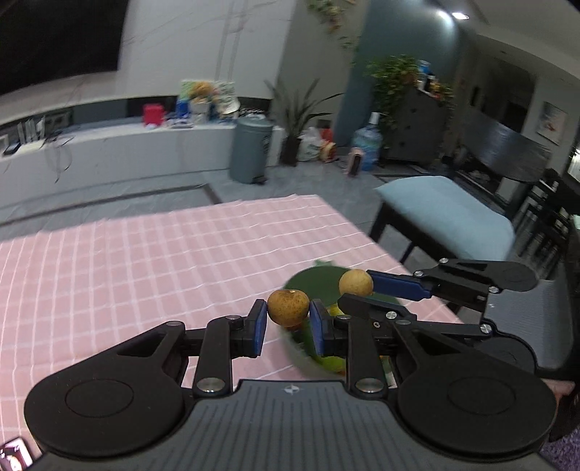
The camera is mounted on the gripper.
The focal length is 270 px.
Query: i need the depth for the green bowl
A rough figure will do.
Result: 375mm
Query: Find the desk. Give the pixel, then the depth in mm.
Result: (145, 261), 406mm
